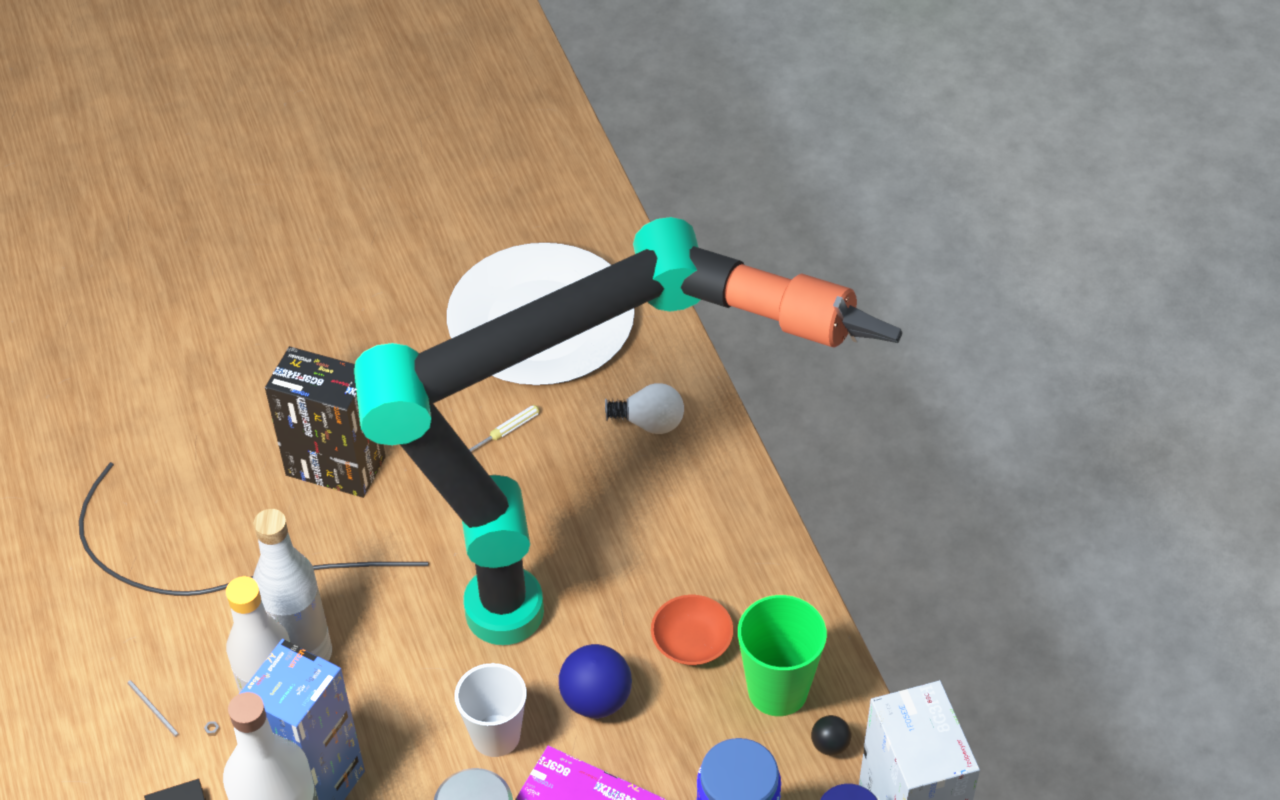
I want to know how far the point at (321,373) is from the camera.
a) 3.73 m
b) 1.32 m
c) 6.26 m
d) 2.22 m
d
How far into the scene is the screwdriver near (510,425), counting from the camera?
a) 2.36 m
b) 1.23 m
a
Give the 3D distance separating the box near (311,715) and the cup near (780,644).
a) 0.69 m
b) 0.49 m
b
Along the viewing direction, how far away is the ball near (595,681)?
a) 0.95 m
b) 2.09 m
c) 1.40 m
b
